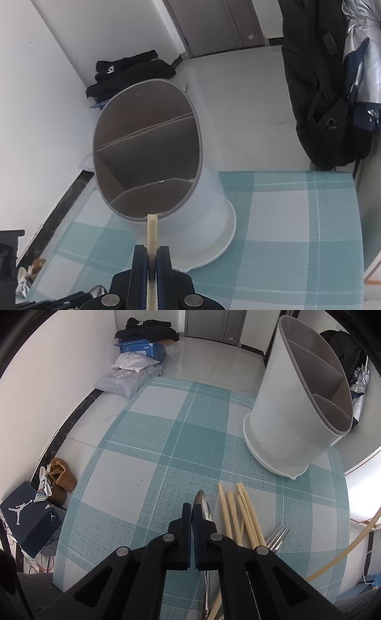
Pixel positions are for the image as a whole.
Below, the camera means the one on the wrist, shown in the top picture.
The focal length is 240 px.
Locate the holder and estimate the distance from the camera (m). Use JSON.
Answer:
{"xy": [150, 147], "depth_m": 0.220}

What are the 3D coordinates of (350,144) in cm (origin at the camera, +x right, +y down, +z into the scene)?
(29.5, -3.2, 36.1)

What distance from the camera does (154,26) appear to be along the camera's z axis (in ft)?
6.65

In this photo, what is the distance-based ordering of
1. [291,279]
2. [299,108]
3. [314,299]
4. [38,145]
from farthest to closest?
[38,145] > [299,108] > [291,279] > [314,299]

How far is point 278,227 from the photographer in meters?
0.25

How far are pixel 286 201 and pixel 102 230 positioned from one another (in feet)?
0.88

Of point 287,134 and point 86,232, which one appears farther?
point 287,134

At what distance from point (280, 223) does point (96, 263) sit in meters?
0.25

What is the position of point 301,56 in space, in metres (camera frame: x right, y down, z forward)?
(0.182, -0.160, 0.326)

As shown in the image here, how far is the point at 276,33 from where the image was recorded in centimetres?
199.0

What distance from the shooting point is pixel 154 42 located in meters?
2.00

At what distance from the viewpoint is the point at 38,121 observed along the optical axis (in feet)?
3.21

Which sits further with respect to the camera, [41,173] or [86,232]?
[41,173]

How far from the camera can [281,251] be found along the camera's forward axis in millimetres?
223

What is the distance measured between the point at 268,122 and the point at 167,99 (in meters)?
1.00

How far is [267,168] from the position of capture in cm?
88.9

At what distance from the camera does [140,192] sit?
20.2 centimetres

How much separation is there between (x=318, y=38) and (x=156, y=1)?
7.535ft
